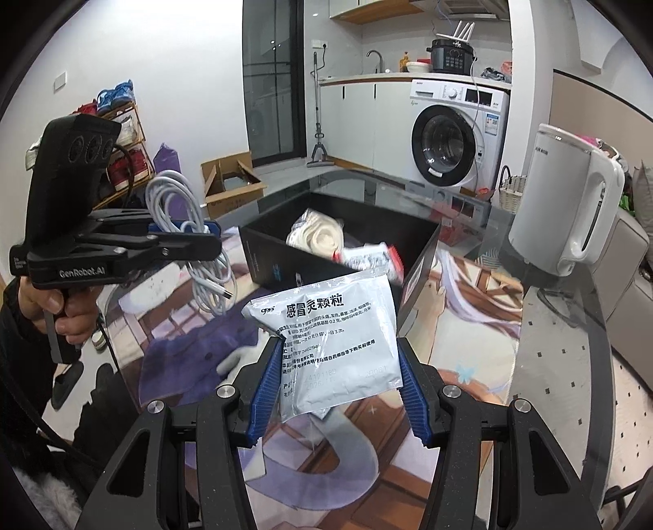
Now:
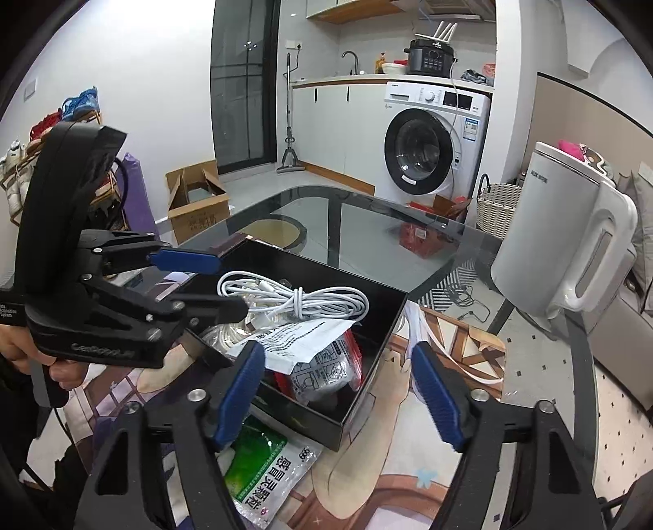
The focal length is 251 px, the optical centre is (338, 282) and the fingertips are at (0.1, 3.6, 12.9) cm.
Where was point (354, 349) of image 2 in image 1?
[396, 259]
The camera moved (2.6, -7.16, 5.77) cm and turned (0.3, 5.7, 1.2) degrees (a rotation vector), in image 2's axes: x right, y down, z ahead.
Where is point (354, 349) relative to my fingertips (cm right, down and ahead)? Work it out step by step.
Match in image 1: (396, 259)
Lens distortion: small
With the camera's turn undone = (396, 259) rotated by (-0.3, -5.7, -1.2) degrees = (370, 260)
Parallax in y = 260 − 349 = -89 px
Pixels from centre = 260 − 282 = -22 px
Depth = (focal length × move down − pixels from centre × move ahead) ÷ parallax = (251 × (-7.16) − (-22) × 5.77) ÷ (-89) = (-1797.16 − (-126.94)) ÷ (-89) = -1670.22 ÷ (-89) = 18.8 cm
Right of the camera = (x − centre x) × depth ÷ focal length = (354 − 338) × 18.8 ÷ 251 = 1.2 cm
Down from the camera = (y − centre y) × depth ÷ focal length = (349 − 282) × 18.8 ÷ 251 = 5.0 cm
Offset = (right, down, depth) − fingertips = (1.2, 5.0, 18.8) − (0.1, 3.6, 12.9) = (1.1, 1.4, 5.9) cm
Between the fingers? no
